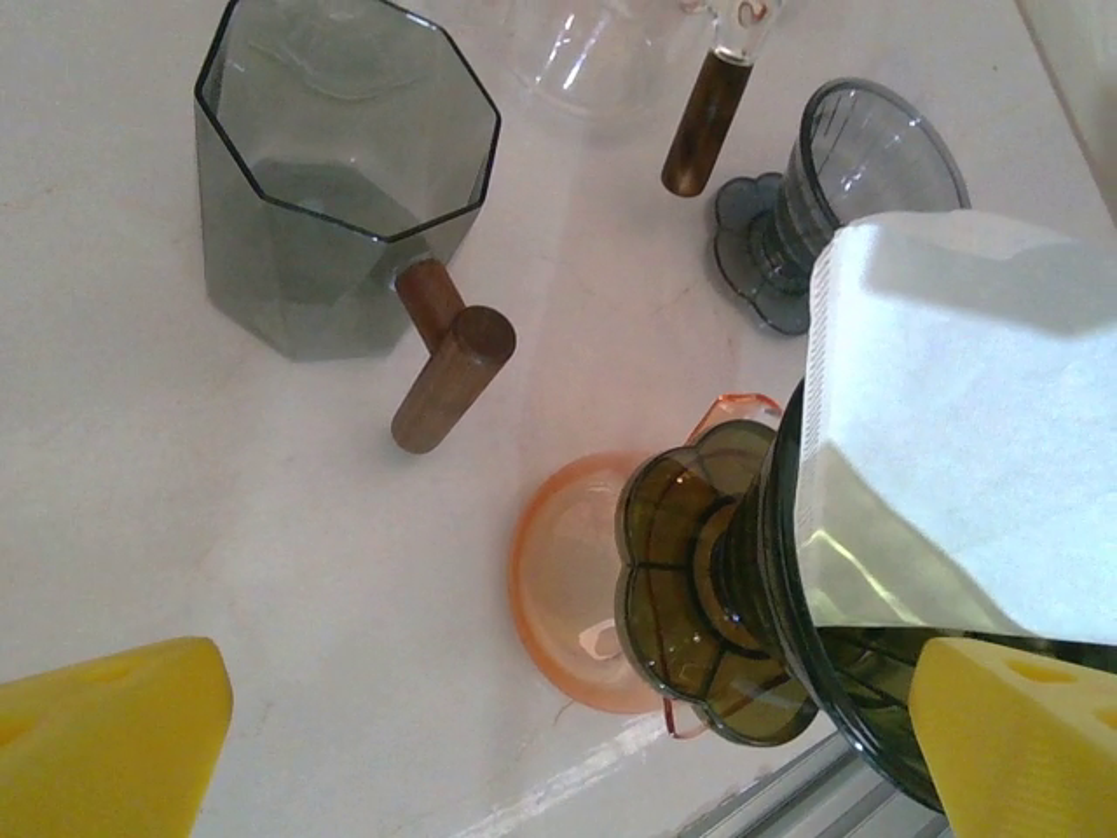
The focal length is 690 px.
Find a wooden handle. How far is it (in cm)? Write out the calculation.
Pixel: (719, 88)
Opposite edges: (677, 194), (730, 62)
Span in the image = sqrt((730 - 677)**2 + (194 - 62)**2) = 142 px
Physical span ~ 5.9 cm
Depth = focal length * physical span / span in the image = 690 * 5.9 / 142 = 28.7 cm
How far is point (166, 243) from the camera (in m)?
0.251
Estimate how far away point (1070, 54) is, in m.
0.601
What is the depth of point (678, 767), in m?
0.284
